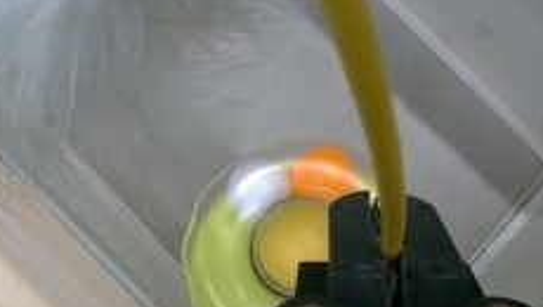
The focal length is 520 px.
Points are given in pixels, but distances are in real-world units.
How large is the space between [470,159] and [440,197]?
41mm

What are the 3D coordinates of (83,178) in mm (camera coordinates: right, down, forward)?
(-139, 20, 402)

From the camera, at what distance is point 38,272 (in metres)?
0.387

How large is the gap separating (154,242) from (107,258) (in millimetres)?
36

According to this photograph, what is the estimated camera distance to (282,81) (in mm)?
417

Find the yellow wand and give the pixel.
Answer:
(357, 74)

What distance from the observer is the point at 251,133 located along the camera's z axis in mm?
407

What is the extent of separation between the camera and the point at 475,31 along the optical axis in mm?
379

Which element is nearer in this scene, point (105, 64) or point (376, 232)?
point (376, 232)

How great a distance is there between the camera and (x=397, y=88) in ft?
1.360

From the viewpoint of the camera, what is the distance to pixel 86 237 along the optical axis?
15.46 inches

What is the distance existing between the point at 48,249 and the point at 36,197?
0.040 meters

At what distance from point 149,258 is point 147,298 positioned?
29 millimetres

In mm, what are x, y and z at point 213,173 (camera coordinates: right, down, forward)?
(-43, 16, 399)

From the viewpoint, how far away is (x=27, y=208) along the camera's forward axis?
15.70 inches

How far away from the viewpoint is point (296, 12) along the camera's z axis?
1.413 feet

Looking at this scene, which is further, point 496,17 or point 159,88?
point 159,88

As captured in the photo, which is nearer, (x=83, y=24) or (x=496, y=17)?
(x=496, y=17)
